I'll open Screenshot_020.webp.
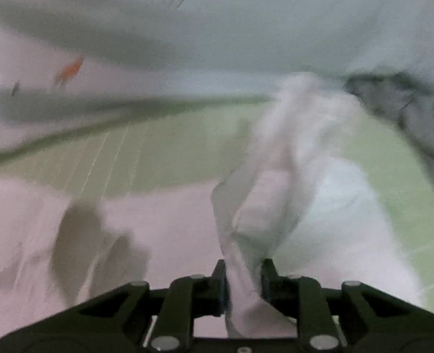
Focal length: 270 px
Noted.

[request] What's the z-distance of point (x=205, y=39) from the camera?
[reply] approx. 16 in
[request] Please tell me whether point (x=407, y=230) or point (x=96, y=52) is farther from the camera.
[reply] point (x=96, y=52)
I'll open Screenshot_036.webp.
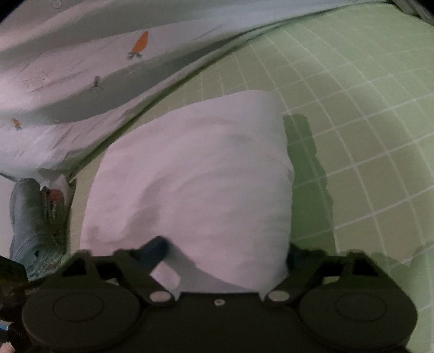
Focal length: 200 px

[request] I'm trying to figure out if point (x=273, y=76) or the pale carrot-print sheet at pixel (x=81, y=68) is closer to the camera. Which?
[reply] point (x=273, y=76)
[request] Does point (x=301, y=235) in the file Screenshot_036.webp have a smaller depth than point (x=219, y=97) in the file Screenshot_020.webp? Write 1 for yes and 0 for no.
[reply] 1
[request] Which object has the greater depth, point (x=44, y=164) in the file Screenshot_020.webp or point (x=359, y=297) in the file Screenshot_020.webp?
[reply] point (x=44, y=164) in the file Screenshot_020.webp
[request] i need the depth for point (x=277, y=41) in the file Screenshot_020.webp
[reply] approx. 17 in
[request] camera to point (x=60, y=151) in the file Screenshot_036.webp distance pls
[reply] approx. 17 in
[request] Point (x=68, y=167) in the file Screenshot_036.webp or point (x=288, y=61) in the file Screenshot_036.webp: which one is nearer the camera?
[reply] point (x=288, y=61) in the file Screenshot_036.webp
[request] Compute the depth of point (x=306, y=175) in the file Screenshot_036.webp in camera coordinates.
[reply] approx. 6 in
